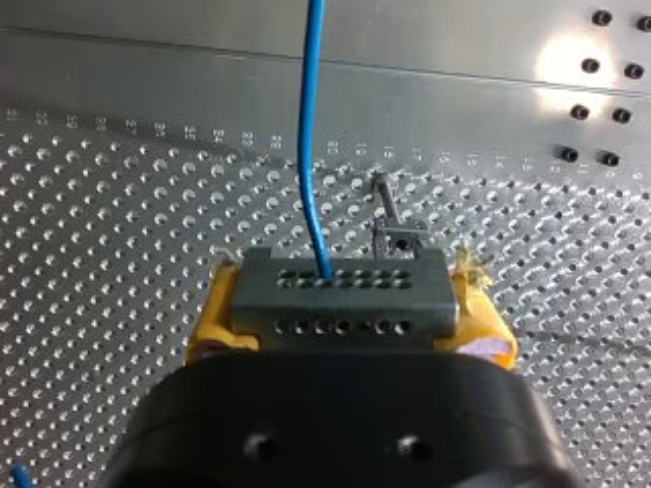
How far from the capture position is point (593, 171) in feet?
1.429

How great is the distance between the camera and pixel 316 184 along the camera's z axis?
44.1 centimetres

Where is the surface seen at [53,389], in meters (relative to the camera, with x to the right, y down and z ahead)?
(-0.222, 0.119, 0.505)

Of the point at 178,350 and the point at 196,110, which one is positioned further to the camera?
the point at 178,350

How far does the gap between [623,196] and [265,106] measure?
0.267 metres

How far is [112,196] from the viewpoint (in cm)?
44.6

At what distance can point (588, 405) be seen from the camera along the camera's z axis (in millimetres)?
508

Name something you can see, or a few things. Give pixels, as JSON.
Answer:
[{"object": "blue cable", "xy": [308, 133]}, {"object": "grey connector", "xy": [340, 295]}]

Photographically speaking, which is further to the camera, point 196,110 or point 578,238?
point 578,238

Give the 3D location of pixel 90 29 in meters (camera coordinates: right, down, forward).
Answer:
(-0.153, -0.140, 0.405)

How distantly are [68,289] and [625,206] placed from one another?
0.423m

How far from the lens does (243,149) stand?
432mm

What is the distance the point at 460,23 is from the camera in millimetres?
400

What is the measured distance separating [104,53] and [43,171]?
96 mm

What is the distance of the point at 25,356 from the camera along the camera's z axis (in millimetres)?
494

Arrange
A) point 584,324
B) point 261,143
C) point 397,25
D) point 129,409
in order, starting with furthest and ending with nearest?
1. point 129,409
2. point 584,324
3. point 261,143
4. point 397,25

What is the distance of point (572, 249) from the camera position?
0.457 metres

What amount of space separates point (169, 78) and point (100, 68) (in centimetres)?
4.6
